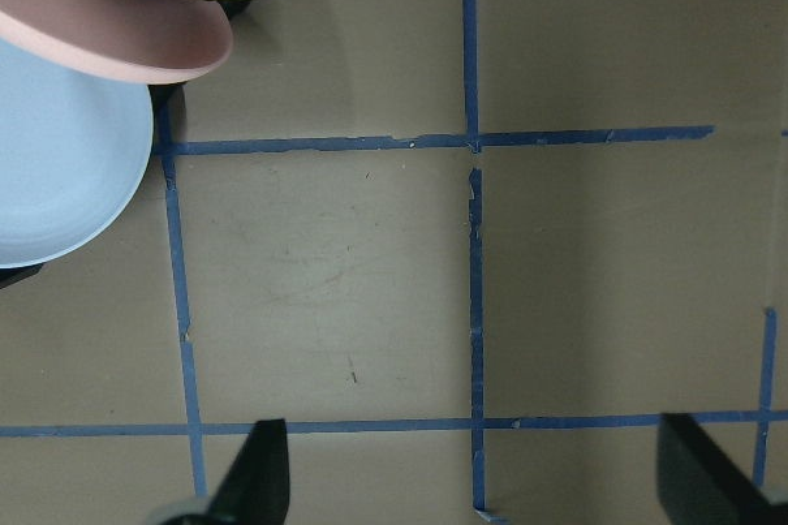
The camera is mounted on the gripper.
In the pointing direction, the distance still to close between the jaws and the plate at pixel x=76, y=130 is thirty centimetres.
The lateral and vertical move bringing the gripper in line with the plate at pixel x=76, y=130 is twenty-seven centimetres to the left and nine centimetres up.
